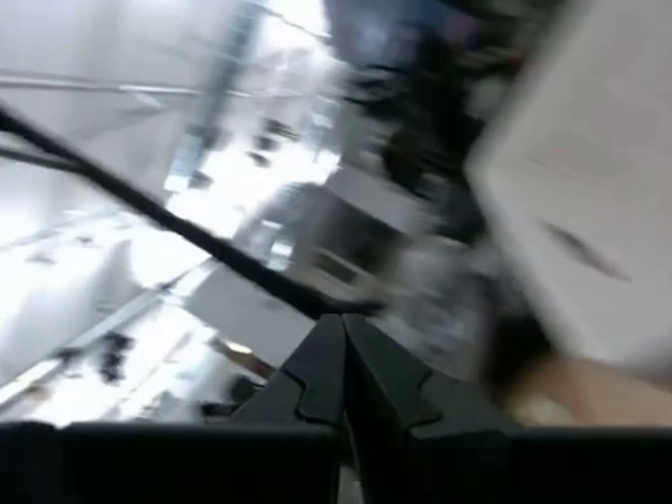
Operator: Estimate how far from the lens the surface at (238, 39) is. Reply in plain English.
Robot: Somewhere near 3731 mm.
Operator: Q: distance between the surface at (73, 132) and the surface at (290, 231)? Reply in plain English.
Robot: They're about 2800 mm apart.
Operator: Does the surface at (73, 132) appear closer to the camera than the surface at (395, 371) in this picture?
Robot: no
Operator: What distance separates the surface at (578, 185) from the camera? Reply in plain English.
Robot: It's about 332 mm away.
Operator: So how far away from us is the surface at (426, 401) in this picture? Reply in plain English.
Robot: The depth is 65 mm.
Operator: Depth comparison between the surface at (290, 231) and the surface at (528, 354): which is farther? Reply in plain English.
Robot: The surface at (290, 231) is the more distant one.
